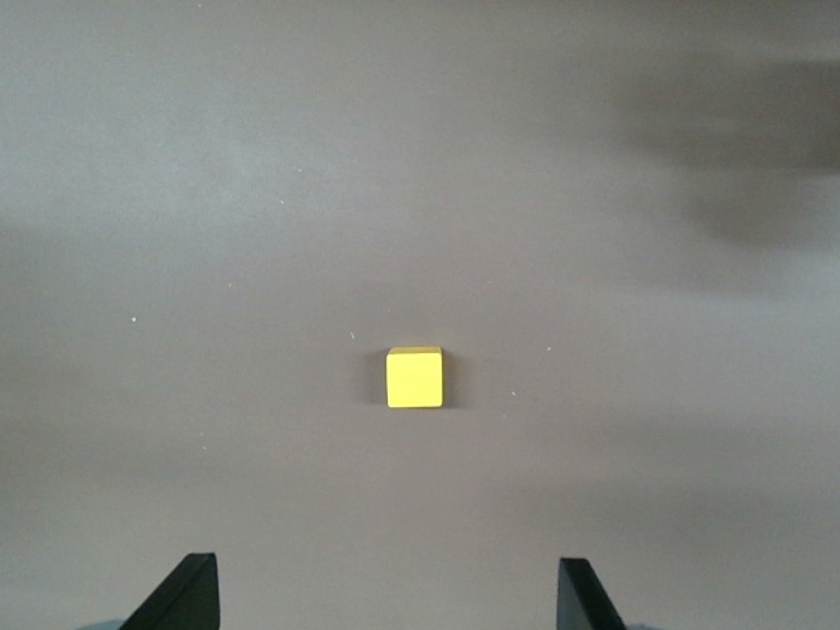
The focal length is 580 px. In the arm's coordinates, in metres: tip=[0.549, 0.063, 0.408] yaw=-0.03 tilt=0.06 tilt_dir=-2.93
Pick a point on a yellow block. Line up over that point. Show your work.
Yellow block: pixel (414, 367)
Spot straight below the gripper: (438, 375)
Gap right in the picture ≈ -0.022 m
Gap up in the picture ≈ 0.007 m
Picture right, in the arm's axes = (cos(yaw), sin(yaw)) = (cos(-0.03), sin(-0.03)) = (1.000, -0.030)
Picture up, in the arm's axes = (-sin(yaw), cos(yaw)) = (0.030, 1.000)
Move = gap right × picture right + gap up × picture up = -0.022 × (1.000, -0.030) + 0.007 × (0.030, 1.000) = (-0.022, 0.008) m
Goal = tip + move = (0.549, 0.063) + (-0.022, 0.008) = (0.527, 0.071) m
Length of the move = √((-0.022)² + 0.008²) = 0.023 m
Lined up before the move (within 0.02 m)? 0.023 ≥ 0.02, so no
